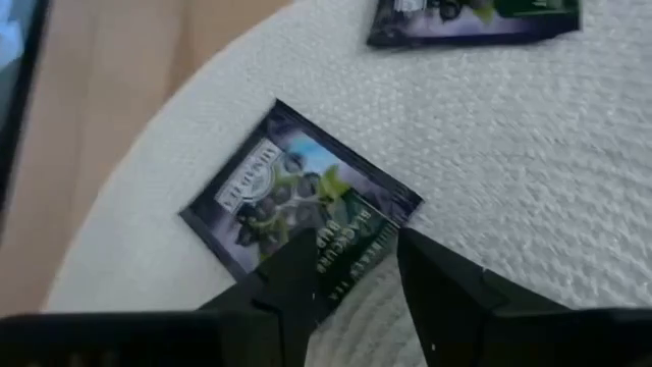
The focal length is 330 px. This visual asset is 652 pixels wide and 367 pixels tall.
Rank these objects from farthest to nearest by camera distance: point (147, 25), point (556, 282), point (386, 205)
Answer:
point (147, 25), point (386, 205), point (556, 282)

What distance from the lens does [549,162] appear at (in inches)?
3.94

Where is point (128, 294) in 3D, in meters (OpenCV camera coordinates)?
(-0.082, 0.045, 0.133)

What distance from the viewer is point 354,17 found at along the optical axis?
0.145 metres

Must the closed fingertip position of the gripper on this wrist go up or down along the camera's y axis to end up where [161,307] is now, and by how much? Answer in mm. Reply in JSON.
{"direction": "down", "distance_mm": 29}

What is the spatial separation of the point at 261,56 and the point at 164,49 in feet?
0.220

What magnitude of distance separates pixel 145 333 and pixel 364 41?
133 mm

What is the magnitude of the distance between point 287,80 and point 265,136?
28mm

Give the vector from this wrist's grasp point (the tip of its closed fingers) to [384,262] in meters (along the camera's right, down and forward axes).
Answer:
(0.006, 0.006, -0.004)

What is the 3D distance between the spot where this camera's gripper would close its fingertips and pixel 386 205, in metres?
0.014

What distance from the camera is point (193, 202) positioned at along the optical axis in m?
0.137

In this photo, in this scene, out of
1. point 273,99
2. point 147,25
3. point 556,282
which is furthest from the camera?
point 147,25

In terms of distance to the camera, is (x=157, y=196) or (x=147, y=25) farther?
(x=147, y=25)

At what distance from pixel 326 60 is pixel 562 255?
4.36 inches

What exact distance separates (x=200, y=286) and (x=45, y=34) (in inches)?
9.48

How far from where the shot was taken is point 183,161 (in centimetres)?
14.8

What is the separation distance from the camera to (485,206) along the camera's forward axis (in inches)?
4.01

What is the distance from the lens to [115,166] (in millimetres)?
162

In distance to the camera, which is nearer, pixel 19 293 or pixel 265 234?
pixel 265 234

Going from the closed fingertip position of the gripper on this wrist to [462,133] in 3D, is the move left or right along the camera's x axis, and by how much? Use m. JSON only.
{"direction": "right", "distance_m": 0.034}

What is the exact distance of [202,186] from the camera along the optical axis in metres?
0.138

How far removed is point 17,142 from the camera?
19.9 cm

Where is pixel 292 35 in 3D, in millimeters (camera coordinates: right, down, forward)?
(-18, -70, 154)

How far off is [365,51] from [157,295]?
0.421 ft

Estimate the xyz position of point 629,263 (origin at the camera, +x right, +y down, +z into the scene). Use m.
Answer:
(0.078, 0.021, 0.086)

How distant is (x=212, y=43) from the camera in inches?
6.71

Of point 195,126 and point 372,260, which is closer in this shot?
point 372,260
